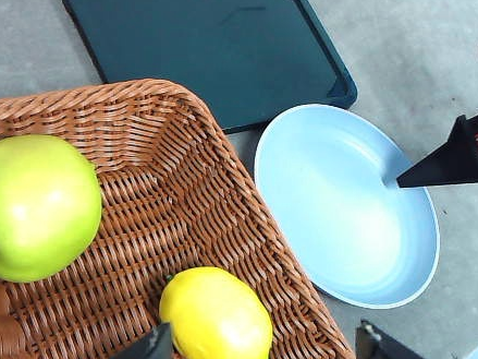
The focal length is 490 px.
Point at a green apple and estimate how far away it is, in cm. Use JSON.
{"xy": [26, 206], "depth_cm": 24.6}
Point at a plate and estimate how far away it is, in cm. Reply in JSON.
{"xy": [345, 211], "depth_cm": 46.5}
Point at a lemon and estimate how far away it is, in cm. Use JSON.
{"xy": [217, 321], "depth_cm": 28.4}
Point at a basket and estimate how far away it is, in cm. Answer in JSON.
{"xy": [180, 183], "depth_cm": 36.7}
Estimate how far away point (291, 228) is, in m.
0.424
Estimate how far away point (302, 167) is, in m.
0.460
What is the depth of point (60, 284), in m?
0.305
